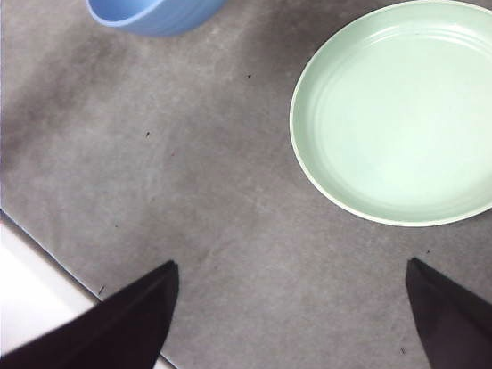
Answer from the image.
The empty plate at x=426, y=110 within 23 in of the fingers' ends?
Yep
